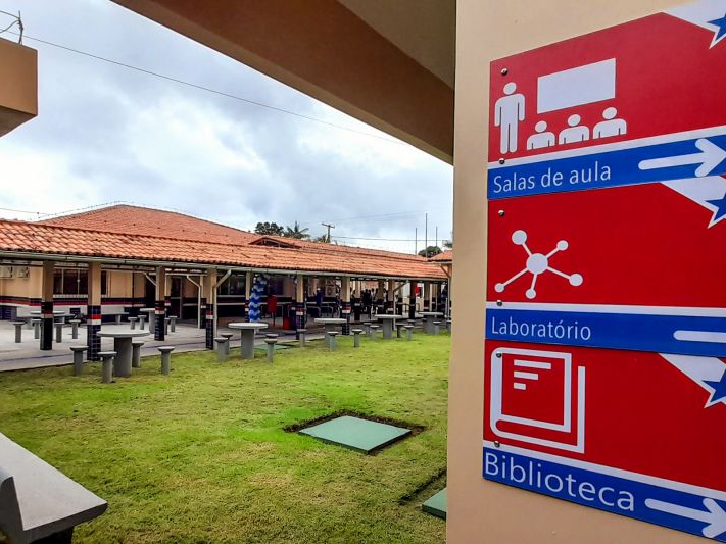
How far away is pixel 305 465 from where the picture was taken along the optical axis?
4563 millimetres

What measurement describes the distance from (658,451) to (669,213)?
0.54 metres

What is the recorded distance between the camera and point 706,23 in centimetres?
100

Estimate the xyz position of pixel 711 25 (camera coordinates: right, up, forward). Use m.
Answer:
(0.77, 0.55, 1.00)

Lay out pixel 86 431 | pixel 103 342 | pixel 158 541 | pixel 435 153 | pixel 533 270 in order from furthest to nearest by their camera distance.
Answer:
1. pixel 103 342
2. pixel 86 431
3. pixel 435 153
4. pixel 158 541
5. pixel 533 270

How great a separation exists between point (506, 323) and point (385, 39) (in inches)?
90.3

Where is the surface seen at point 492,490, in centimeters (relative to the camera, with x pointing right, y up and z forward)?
(36, -61, 127)

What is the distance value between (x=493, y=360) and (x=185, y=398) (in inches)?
277

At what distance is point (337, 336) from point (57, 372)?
27.9 ft

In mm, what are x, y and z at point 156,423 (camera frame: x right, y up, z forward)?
(-2710, -1987, 5991)

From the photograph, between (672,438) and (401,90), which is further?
(401,90)

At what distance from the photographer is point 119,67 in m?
16.7

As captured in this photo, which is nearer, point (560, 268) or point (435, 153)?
point (560, 268)

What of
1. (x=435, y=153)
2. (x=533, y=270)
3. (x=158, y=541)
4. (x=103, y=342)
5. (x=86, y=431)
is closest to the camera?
(x=533, y=270)

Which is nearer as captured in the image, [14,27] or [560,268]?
[560,268]

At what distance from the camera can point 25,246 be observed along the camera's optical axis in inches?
384

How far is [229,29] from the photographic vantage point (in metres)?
2.28

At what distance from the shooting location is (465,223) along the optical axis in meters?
1.34

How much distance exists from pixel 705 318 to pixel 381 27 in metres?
2.26

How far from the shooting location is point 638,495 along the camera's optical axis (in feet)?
3.44

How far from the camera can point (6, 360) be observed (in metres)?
10.2

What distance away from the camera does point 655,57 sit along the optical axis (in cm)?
106

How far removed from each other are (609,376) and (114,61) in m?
15.8
